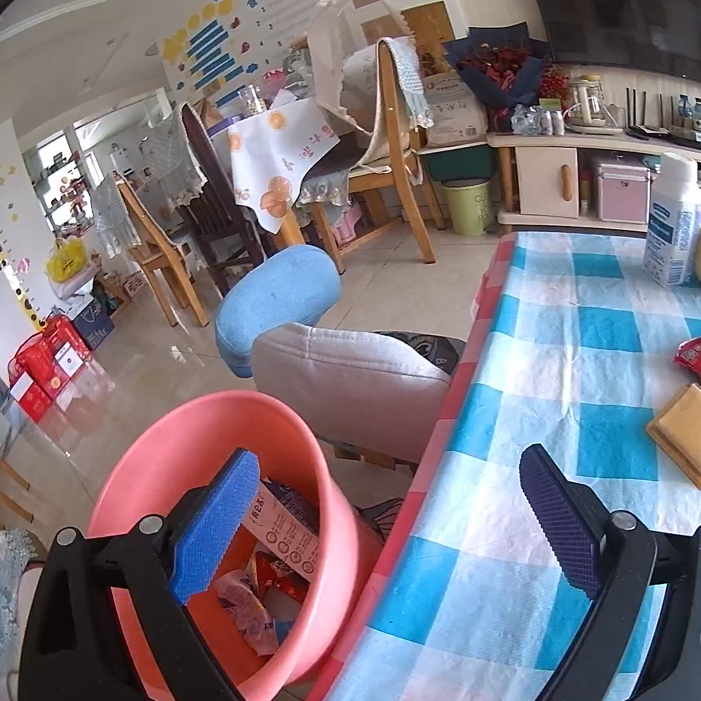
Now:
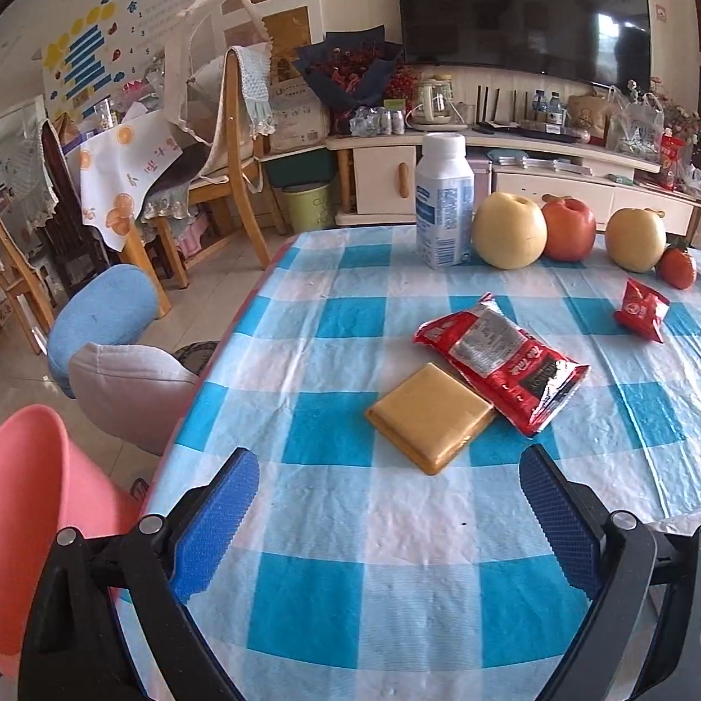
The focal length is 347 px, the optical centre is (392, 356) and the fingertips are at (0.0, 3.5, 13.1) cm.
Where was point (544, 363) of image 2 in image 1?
out of view
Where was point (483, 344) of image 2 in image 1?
out of view
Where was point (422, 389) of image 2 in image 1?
[693, 409]
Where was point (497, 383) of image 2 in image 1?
out of view
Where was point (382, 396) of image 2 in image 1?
[659, 413]
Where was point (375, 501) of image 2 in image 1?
[663, 513]
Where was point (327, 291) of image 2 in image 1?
[574, 298]
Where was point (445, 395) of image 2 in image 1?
out of view
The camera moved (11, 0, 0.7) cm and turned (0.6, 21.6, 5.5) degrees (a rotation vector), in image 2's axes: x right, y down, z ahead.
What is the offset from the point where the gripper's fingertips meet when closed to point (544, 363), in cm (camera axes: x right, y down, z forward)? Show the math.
Match in image 1: out of view, so can't triangulate
Depth ≈ 21.9 cm
Right of the camera ≈ 10.4 cm
Down from the camera ≈ 0.5 cm
From the fingertips = (right, down, depth) - fingertips = (10.4, 0.5, 21.9) - (0.0, 3.5, 13.1) = (10.4, -3.0, 8.8) cm
Would the fingertips close on that exact spot? no
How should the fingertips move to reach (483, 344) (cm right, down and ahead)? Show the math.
Match in image 1: out of view, so can't triangulate
Depth ≈ 23.8 cm
Right of the camera ≈ 6.4 cm
Down from the camera ≈ -0.8 cm
From the fingertips = (right, down, depth) - fingertips = (6.4, -0.8, 23.8) - (0.0, 3.5, 13.1) = (6.4, -4.3, 10.7) cm
Would the fingertips close on that exact spot? no
